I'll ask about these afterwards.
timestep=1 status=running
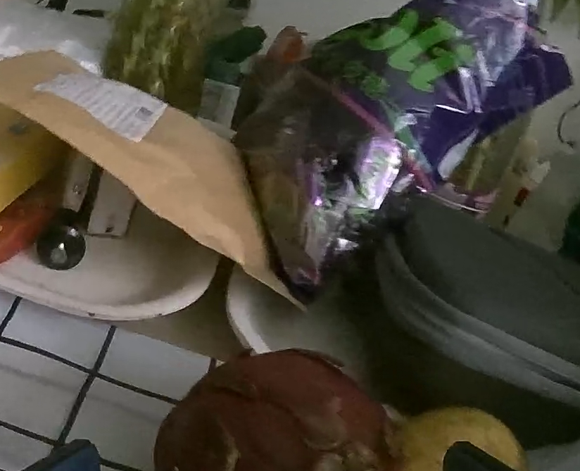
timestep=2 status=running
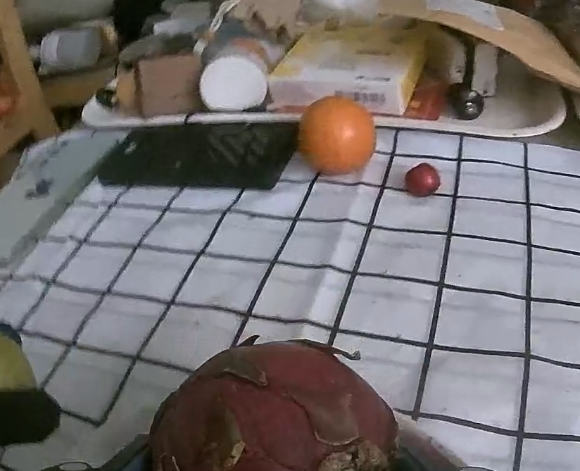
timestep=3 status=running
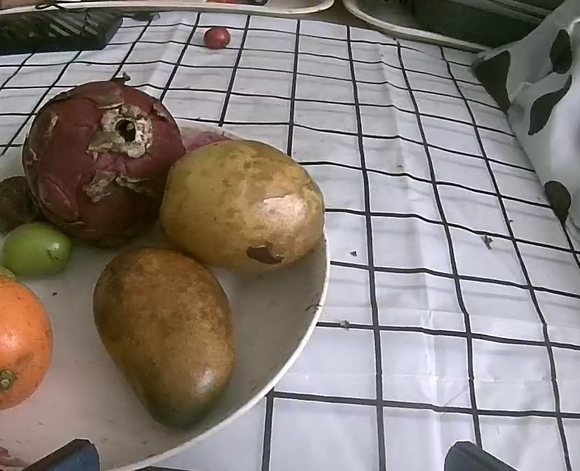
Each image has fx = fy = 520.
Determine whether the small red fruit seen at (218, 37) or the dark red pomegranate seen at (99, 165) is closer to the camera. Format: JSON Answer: {"value": "dark red pomegranate"}
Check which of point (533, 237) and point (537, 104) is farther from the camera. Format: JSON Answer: {"value": "point (537, 104)"}
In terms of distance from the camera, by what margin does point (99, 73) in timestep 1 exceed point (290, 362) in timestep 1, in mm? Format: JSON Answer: {"value_mm": 178}
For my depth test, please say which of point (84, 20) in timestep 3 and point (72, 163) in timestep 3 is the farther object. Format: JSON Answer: {"value": "point (84, 20) in timestep 3"}
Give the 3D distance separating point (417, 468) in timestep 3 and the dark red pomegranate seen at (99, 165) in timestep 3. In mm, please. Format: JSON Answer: {"value_mm": 180}
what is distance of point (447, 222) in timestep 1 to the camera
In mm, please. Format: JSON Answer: {"value_mm": 273}
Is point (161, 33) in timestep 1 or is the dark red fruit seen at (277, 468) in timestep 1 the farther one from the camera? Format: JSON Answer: {"value": "point (161, 33) in timestep 1"}
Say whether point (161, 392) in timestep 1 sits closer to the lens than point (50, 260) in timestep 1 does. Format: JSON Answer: {"value": true}
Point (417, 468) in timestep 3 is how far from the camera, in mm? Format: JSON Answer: {"value_mm": 197}
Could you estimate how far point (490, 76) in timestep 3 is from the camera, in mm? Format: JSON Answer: {"value_mm": 439}
